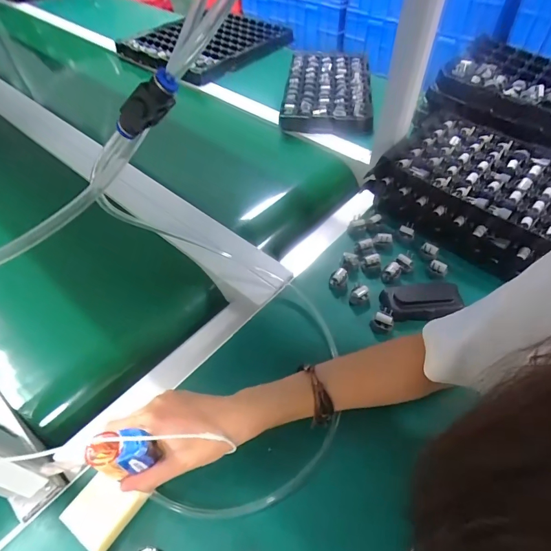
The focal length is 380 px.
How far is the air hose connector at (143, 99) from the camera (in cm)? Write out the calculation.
Endpoints: (173, 77), (119, 133)
True size ≈ 4.5 cm
Size in the image = sqrt((173 - 119)^2 + (133 - 77)^2) = 78 px
Distance from the camera = focal length * true size / size in the image = 380 * 4.5 / 78 = 21.9 cm
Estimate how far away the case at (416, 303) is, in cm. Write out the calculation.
Endpoints: (381, 307), (462, 298)
True size ≈ 11.1 cm
Size in the image = sqrt((462 - 381)^2 + (307 - 298)^2) = 81 px
Distance from the camera = focal length * true size / size in the image = 380 * 11.1 / 81 = 52.1 cm
